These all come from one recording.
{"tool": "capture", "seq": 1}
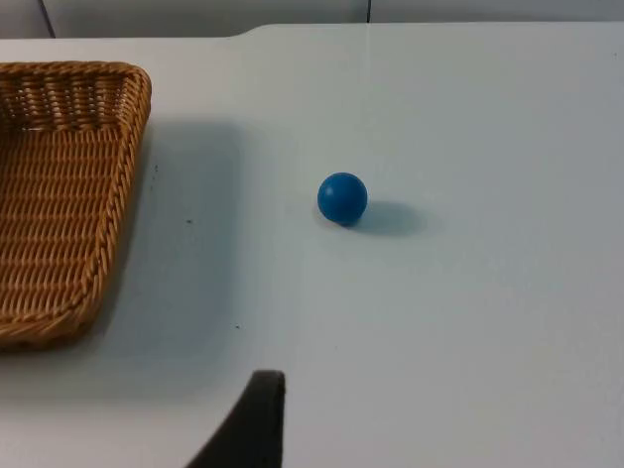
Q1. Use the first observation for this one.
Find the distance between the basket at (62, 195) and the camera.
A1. ~52.6 centimetres

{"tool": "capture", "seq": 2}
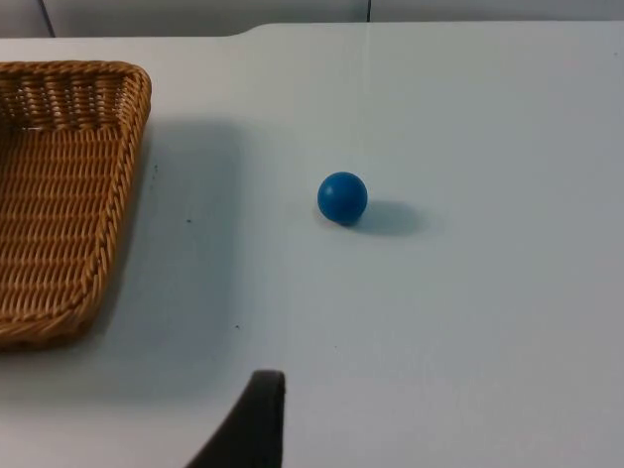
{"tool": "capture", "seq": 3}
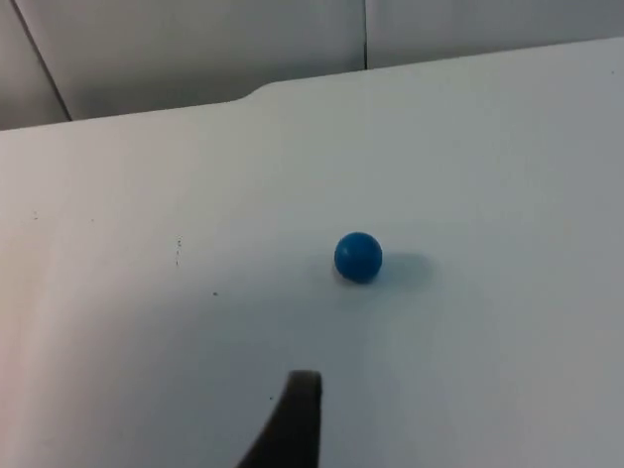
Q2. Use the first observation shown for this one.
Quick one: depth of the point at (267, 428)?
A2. ~9.1 centimetres

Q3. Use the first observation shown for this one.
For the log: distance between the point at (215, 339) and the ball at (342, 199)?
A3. ~15.2 centimetres

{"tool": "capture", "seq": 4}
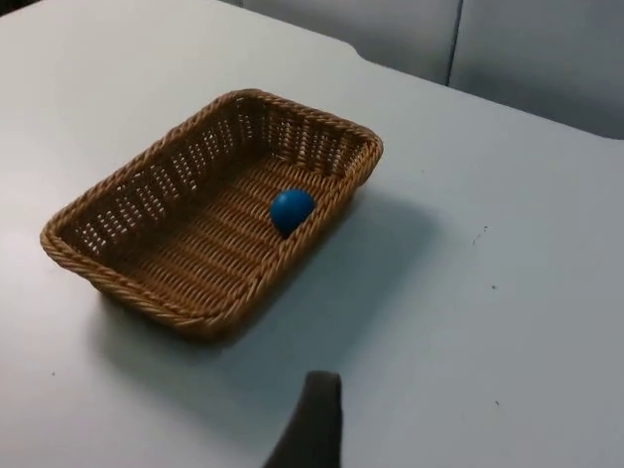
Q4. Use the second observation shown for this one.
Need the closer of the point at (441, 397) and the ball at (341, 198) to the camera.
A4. the point at (441, 397)

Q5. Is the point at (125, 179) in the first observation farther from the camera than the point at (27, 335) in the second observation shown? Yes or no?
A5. yes

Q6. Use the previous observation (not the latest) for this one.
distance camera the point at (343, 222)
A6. ~58.9 centimetres

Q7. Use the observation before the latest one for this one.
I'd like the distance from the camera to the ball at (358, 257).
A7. ~51.2 centimetres

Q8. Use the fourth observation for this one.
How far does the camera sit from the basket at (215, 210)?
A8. ~60.0 centimetres

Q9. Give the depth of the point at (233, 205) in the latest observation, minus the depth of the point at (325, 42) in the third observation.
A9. -15.9 centimetres

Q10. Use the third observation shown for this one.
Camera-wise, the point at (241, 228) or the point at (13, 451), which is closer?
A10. the point at (13, 451)

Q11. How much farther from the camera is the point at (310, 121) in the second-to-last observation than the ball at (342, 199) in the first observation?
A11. 21.1 centimetres

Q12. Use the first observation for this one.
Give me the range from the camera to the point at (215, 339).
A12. ~44.2 centimetres

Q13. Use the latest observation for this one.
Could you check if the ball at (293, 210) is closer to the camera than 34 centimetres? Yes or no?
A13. no

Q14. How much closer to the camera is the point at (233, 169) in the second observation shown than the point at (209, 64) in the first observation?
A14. 11.6 centimetres

